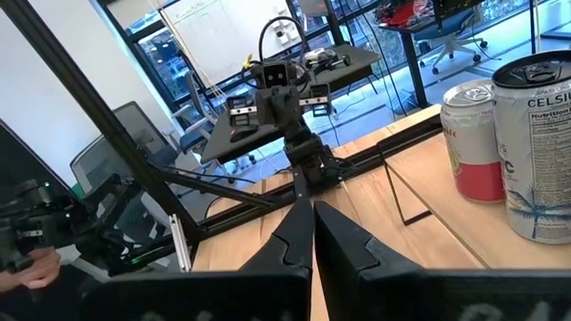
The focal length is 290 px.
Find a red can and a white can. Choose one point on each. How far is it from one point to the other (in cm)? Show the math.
Red can: pixel (467, 112), depth ≈ 27.0 cm
White can: pixel (532, 80), depth ≈ 19.7 cm
Offset across the image ≈ 1.0 cm
Depth offset = 27.0 − 19.7 = 7.3 cm
Straight-line distance = √(offset across the image² + depth offset²) = √(1.0² + 7.3²) = 7.4 cm
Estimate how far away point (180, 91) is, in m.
3.622
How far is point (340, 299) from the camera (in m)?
0.070
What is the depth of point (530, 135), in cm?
20.7
